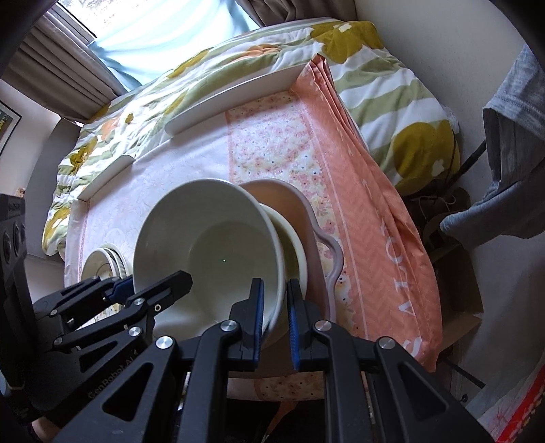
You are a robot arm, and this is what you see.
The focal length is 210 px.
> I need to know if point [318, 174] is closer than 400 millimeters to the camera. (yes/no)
yes
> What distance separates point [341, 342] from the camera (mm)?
About 66 millimeters from the camera.
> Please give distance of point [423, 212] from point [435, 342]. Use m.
About 0.537 meters apart.
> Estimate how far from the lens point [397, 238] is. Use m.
It's 0.146 meters away.
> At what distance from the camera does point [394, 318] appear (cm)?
Close to 15.1 centimeters.
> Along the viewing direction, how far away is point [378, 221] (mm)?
Maybe 180 millimeters.
